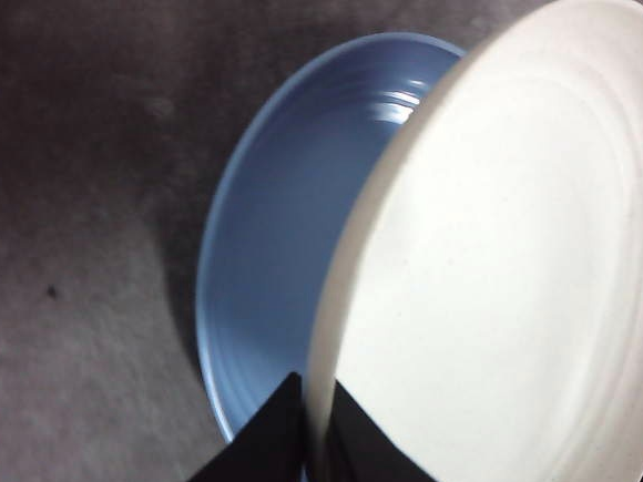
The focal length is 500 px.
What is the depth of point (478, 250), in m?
0.151
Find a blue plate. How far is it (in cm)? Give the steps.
Pixel: (282, 233)
Opposite edges: (205, 388), (383, 34)
Size in the image = sqrt((383 - 205)**2 + (388 - 34)**2) = 396 px
Physical size ~ 14.7 cm
Depth = focal length * physical size / size in the image = 500 * 14.7 / 396 = 18.6 cm
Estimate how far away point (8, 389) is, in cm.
15.7
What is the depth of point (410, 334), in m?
0.137
